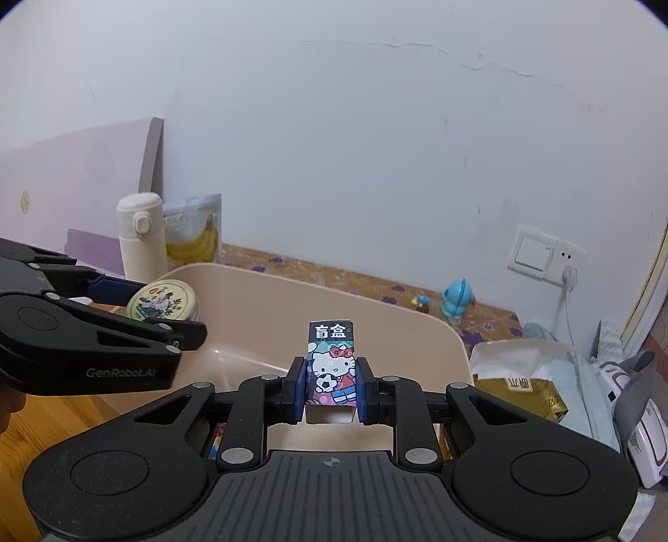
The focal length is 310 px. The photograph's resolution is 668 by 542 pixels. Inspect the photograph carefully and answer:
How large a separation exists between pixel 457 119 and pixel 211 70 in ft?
1.60

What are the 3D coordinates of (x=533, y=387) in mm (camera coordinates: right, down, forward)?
(218, 101, 272)

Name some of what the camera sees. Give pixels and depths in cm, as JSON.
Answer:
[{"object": "cartoon-printed carton", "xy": [332, 367], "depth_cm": 12.6}]

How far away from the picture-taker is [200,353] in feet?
1.14

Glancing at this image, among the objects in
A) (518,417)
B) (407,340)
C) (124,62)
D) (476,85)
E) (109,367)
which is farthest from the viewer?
(124,62)

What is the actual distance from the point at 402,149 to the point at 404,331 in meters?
0.34

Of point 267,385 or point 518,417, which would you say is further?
point 267,385

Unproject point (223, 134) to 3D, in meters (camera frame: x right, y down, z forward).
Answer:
(-0.214, -0.322, 0.546)

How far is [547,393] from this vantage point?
10.47 inches

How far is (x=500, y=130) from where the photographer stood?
420 mm

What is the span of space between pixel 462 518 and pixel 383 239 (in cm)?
55.3

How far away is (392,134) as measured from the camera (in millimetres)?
477

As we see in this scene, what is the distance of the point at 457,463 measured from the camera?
53 mm

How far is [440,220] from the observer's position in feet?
1.72

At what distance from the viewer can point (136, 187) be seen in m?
0.56

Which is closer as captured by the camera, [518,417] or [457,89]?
[518,417]

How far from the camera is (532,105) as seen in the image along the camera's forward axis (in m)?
0.38

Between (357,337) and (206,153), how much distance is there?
20.24 inches
